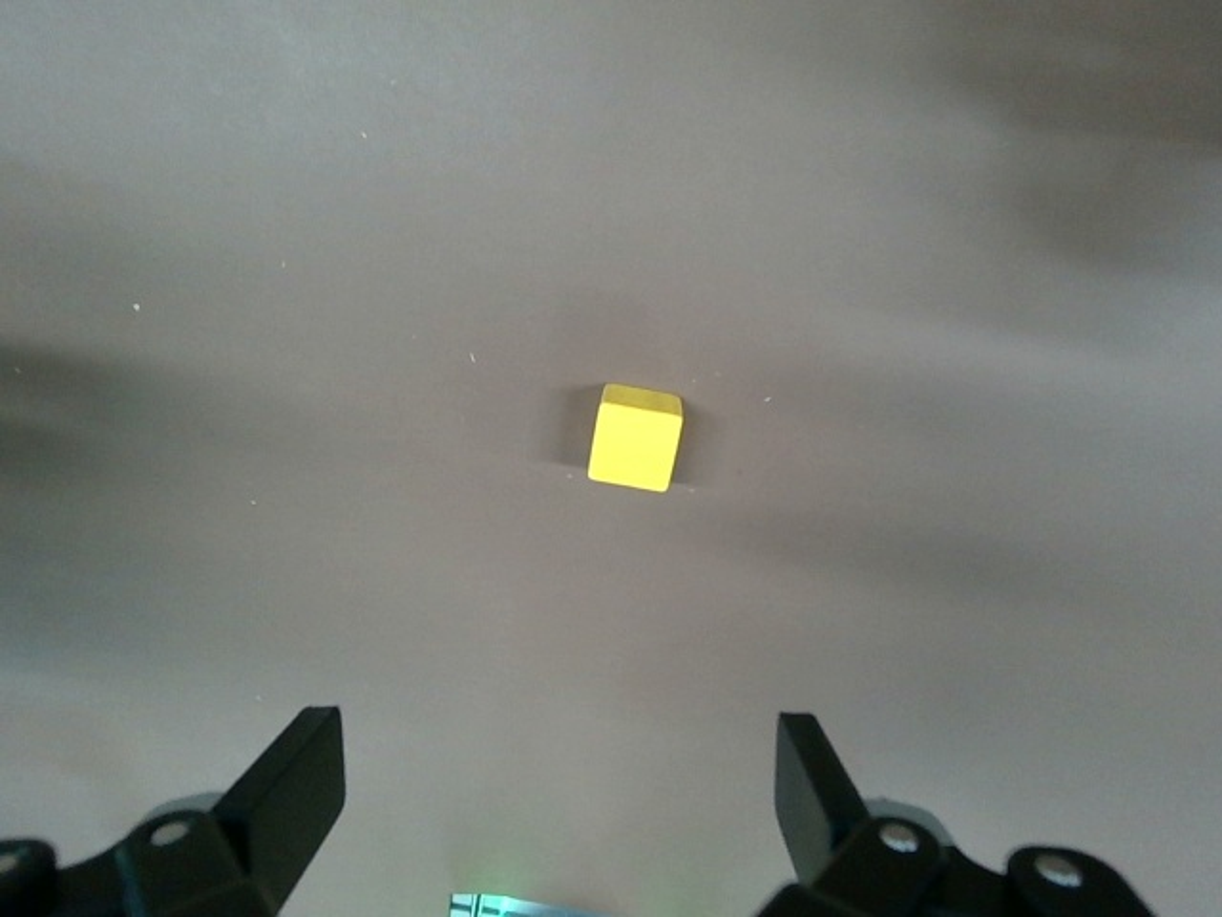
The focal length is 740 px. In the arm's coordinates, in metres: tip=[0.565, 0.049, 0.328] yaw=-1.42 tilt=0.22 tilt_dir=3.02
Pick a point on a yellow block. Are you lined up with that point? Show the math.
Yellow block: at (638, 425)
Going straight down, the gripper lands at: (620, 408)
Error right in the image ≈ 0.011 m
Error up in the image ≈ -0.011 m
Image right, in the arm's axes = (cos(yaw), sin(yaw)) = (cos(-1.42), sin(-1.42)) = (0.150, -0.989)
Image up, in the arm's axes = (-sin(yaw), cos(yaw)) = (0.989, 0.150)
Move = error right * image right + error up * image up = 0.011 * (0.150, -0.989) + (-0.011) * (0.989, 0.150) = (-0.009, -0.013) m
Target = tip + move = (0.565, 0.049) + (-0.009, -0.013) = (0.556, 0.036) m
Distance to move = sqrt((-0.009)^2 + (-0.013)^2) = 0.016 m
Lined up (within 0.02 m)? 0.016 < 0.02, so yes
